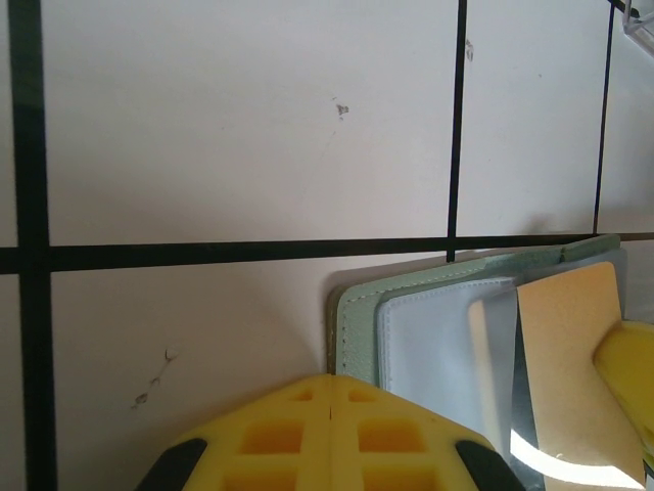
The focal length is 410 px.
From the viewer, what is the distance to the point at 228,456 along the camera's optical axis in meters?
0.059

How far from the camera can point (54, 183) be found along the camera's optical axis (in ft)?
0.202

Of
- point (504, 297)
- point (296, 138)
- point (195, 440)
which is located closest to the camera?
point (195, 440)

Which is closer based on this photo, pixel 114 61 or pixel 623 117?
pixel 114 61

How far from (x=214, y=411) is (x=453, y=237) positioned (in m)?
0.080

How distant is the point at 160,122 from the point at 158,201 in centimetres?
1.4

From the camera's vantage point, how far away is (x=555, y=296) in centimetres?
12.4

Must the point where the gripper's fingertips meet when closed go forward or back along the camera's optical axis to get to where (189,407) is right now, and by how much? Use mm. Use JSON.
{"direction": "back", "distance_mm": 17}

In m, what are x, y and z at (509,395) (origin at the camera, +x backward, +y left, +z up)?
(-0.126, -0.058, -0.046)

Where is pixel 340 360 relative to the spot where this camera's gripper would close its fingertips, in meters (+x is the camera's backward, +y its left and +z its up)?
(-0.001, -0.002, 0.008)

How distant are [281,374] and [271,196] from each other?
1.52 inches

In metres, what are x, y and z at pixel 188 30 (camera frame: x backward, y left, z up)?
(-0.071, 0.024, 0.039)

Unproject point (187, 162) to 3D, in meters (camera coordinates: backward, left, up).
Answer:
(-0.073, 0.025, 0.015)

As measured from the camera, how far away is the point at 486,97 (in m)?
0.123

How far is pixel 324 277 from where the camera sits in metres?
0.093

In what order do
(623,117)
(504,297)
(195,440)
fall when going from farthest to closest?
1. (623,117)
2. (504,297)
3. (195,440)

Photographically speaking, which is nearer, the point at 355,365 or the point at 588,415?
the point at 355,365

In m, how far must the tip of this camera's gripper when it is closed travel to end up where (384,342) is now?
0.018

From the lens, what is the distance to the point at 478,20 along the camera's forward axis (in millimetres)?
118

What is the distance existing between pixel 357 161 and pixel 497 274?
0.062 metres

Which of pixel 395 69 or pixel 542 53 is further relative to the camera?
pixel 542 53

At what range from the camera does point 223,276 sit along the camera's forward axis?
79 millimetres

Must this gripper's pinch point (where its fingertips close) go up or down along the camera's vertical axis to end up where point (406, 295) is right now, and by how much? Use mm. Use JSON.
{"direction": "up", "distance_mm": 22}

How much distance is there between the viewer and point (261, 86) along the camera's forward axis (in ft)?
0.262

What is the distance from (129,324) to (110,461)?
2.4 cm

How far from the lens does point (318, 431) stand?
0.066 m
